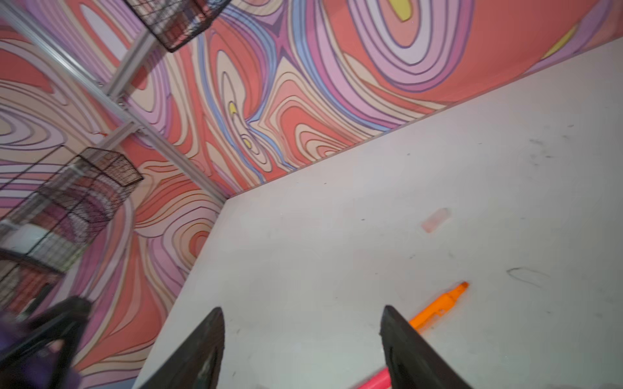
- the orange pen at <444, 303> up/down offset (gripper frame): 13.0 cm down
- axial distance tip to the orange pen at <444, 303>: 10.7 cm
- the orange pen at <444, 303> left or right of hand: Right
